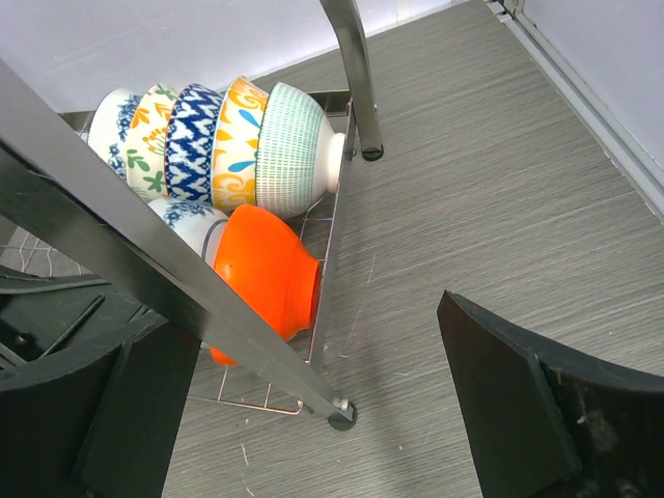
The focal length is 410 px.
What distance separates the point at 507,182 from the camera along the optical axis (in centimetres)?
37.4

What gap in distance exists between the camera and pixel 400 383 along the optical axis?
0.315 meters

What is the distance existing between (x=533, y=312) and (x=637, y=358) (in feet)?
0.236

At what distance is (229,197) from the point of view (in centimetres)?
31.0

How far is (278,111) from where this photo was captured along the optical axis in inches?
11.67

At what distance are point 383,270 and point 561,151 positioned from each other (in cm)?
20.1

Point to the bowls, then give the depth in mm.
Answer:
(209, 140), 309 mm

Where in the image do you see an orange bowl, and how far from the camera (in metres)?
(265,274), 0.245 metres

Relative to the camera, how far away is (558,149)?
37.8 cm

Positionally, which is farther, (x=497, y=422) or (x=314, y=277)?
(x=314, y=277)

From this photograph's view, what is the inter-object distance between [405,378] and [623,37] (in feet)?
1.266

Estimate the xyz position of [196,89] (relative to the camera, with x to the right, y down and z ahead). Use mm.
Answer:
(-104, -131, 323)

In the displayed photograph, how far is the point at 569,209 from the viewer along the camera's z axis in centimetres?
34.9

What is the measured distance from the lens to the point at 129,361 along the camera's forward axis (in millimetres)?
95

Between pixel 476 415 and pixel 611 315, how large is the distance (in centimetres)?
25.4

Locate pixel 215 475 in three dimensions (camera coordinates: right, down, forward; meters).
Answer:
(-0.087, 0.173, 0.316)

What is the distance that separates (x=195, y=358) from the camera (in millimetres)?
141

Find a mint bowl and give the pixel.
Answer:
[296,145]

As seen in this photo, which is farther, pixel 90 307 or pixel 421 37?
pixel 421 37
